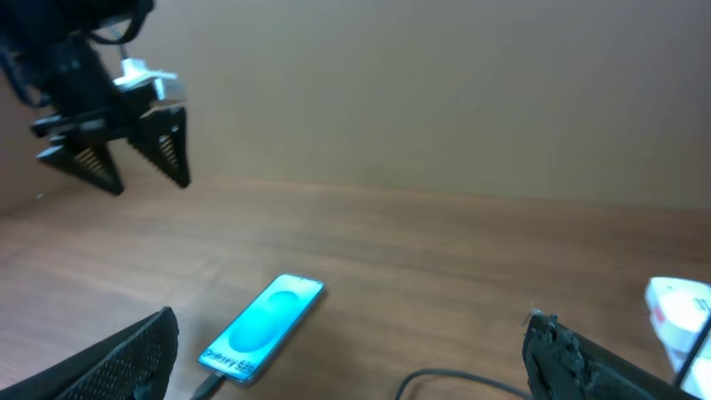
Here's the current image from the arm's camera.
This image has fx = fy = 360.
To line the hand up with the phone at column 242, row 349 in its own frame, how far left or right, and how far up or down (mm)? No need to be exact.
left by 110 and down by 212
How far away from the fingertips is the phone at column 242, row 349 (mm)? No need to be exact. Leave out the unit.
305
